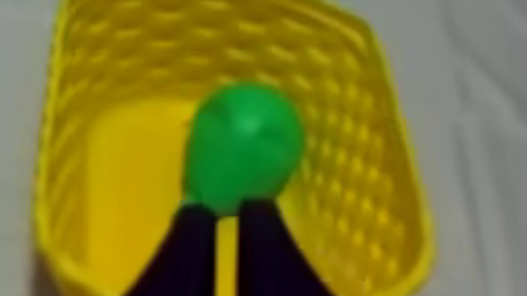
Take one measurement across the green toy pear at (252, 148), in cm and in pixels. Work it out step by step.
True span: about 6.3 cm
Opposite edges: (187, 146), (301, 151)
Apparent span = sqrt((301 - 187)^2 + (151 - 146)^2) = 114 px
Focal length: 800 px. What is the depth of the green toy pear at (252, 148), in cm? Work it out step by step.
Distance = focal length * true span / apparent span = 800 * 6.3 / 114 = 44.2 cm
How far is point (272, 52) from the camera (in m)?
0.47
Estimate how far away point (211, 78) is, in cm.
48.6
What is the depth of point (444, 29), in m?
0.62
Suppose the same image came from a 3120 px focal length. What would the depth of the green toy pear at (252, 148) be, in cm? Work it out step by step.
Distance = focal length * true span / apparent span = 3120 * 6.3 / 114 = 172.4 cm
